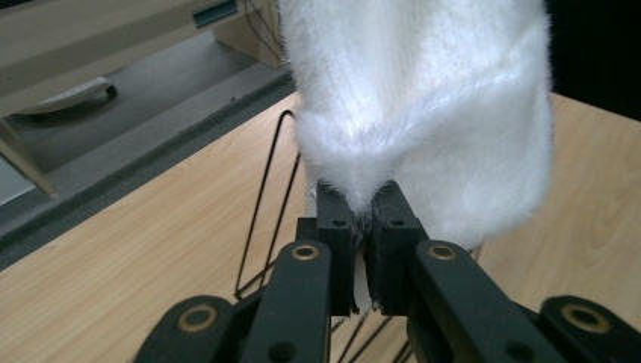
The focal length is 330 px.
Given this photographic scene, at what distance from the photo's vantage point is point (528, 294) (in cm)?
32.1

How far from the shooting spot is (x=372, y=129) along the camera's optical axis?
0.09 m

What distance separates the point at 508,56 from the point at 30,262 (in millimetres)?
490

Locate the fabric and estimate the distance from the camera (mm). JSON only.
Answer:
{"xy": [422, 114], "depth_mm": 95}

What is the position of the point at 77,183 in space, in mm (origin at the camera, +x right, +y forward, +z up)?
(-938, 1257, -8)

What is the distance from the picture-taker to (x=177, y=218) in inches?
15.79

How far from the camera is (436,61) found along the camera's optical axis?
97 millimetres

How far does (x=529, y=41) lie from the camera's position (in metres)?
0.10

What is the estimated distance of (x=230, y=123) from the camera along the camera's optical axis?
1472 millimetres

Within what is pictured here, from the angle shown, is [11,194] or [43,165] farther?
[43,165]

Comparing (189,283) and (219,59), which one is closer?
(189,283)

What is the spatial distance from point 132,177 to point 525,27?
142.3 centimetres

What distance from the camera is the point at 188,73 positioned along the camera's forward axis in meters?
1.75

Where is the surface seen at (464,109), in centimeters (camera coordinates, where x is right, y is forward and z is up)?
(4.3, 9.8, 2.2)

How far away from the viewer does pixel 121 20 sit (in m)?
1.13

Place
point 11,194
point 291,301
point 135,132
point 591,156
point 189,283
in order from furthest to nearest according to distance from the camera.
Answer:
1. point 135,132
2. point 11,194
3. point 591,156
4. point 189,283
5. point 291,301

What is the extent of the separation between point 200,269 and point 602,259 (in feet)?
1.40

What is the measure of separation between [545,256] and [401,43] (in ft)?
1.16
